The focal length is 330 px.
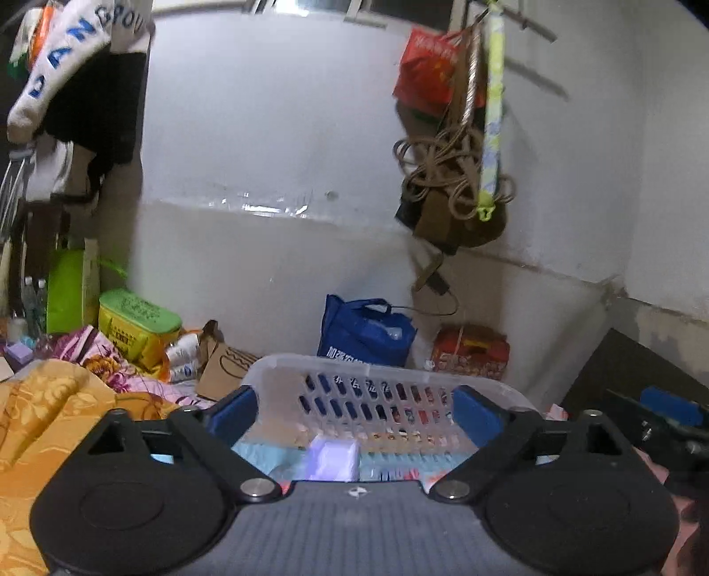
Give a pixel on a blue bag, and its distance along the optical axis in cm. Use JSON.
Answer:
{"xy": [364, 332], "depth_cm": 85.4}

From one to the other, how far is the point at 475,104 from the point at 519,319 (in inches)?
27.93

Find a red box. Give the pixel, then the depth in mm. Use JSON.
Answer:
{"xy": [470, 350], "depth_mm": 997}

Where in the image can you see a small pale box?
(333, 459)

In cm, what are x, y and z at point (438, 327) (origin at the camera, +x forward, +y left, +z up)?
(101.5, -26.2, -4.1)

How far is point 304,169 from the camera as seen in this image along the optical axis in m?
0.85

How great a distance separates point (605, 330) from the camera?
3.465 ft

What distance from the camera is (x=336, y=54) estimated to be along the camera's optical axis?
2.437 feet

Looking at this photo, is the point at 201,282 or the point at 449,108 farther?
the point at 201,282

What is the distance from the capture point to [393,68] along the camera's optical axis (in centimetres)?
76.6

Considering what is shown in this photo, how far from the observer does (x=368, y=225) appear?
0.91m

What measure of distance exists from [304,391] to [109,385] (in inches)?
27.17

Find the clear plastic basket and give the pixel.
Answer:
[381, 377]

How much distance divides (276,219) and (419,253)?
423 millimetres

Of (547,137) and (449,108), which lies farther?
(547,137)

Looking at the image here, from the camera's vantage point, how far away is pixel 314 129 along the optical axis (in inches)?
32.10

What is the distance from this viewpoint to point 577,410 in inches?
39.69

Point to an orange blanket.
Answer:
(40, 417)

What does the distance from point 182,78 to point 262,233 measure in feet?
1.94

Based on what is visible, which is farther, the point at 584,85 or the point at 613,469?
the point at 584,85

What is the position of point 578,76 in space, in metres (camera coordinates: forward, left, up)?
(0.759, -0.831, 0.882)

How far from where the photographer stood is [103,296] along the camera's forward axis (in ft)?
2.62
